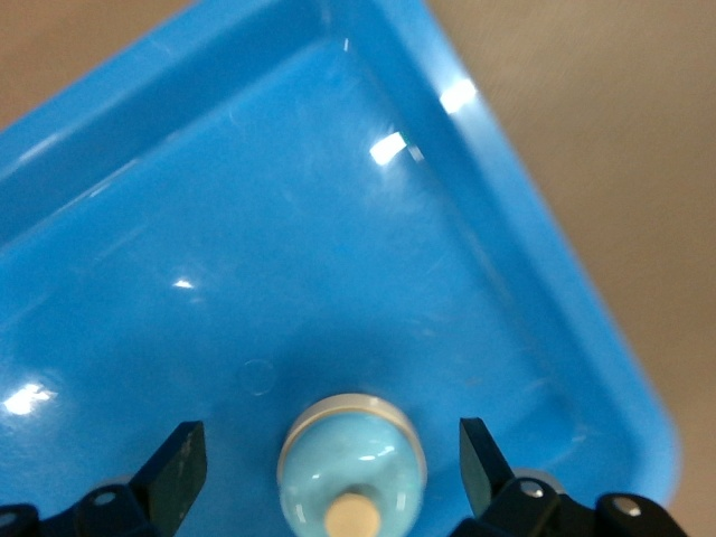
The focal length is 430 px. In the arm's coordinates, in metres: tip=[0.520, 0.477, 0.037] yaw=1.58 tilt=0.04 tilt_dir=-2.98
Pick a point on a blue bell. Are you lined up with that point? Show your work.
Blue bell: pixel (352, 476)
Where the gripper would land: (335, 401)
Error right in the image: about 0.008 m
Error up in the image: about -0.022 m
Image right, in the arm's axes = (cos(yaw), sin(yaw)) = (cos(1.58), sin(1.58)) = (-0.009, 1.000)
Image up, in the arm's axes = (-sin(yaw), cos(yaw)) = (-1.000, -0.009)
Move = error right * image right + error up * image up = 0.008 * (-0.009, 1.000) + (-0.022) * (-1.000, -0.009) = (0.022, 0.008) m
New position = tip + move = (0.520, 0.477) + (0.022, 0.008) = (0.542, 0.485) m
Length of the move = sqrt(0.022^2 + 0.008^2) = 0.023 m
Lined up (within 0.02 m)? 0.023 >= 0.02, so no
